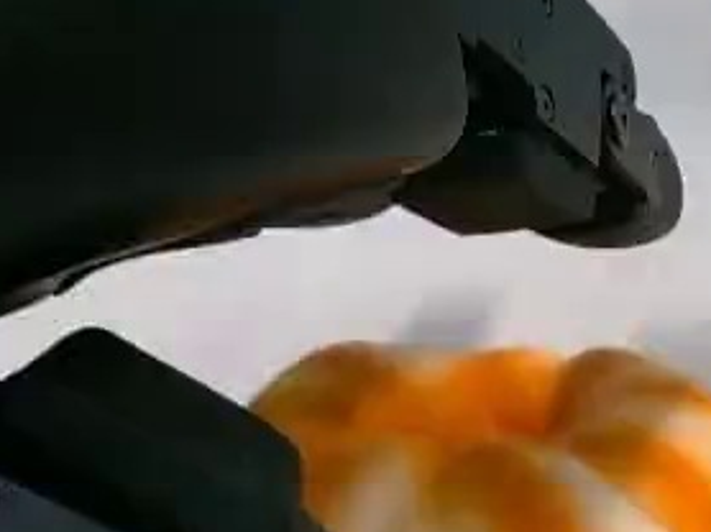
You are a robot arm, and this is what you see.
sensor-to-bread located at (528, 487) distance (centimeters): 14
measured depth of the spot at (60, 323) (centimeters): 32
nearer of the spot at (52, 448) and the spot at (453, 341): spot at (52, 448)
